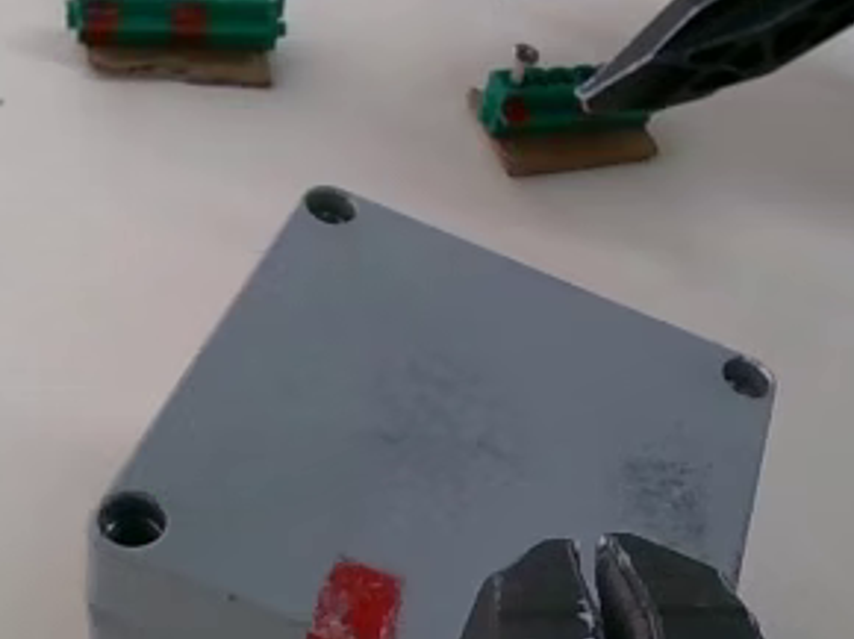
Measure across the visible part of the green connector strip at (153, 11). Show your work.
Physical size ≈ 4.9 cm
Endpoints: (66, 10), (284, 13)
Size in the image = √((284 - 66)² + (13 - 10)²) = 218 px
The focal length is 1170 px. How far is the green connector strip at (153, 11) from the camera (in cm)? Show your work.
Depth = focal length · physical size / size in the image = 1170 · 4.9 / 218 = 26.3 cm
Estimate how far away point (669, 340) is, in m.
0.177
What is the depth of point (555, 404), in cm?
16.2
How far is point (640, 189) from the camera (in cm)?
28.3
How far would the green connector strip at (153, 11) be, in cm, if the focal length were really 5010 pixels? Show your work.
Depth = focal length · physical size / size in the image = 5010 · 4.9 / 218 = 112.6 cm
